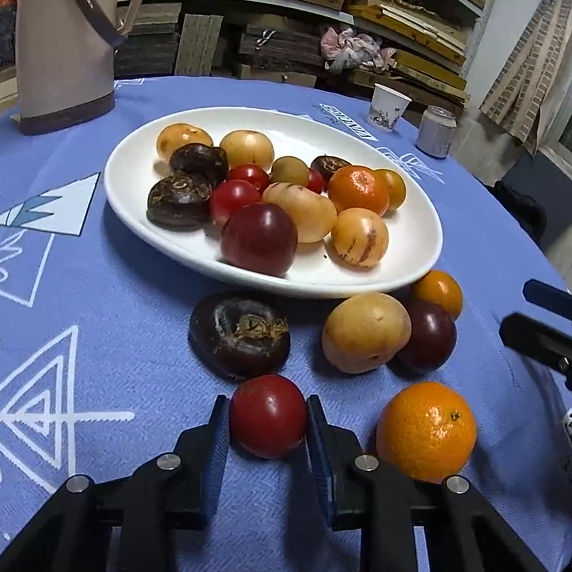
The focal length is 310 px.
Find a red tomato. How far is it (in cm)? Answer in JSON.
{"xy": [268, 416], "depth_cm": 10.7}
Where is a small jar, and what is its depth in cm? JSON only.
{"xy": [437, 128], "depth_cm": 38.7}
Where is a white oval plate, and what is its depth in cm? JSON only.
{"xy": [315, 274], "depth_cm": 17.9}
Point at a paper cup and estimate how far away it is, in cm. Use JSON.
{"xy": [387, 107], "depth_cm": 41.2}
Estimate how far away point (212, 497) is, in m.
0.075
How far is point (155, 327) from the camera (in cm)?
14.7
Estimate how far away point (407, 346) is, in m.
0.144
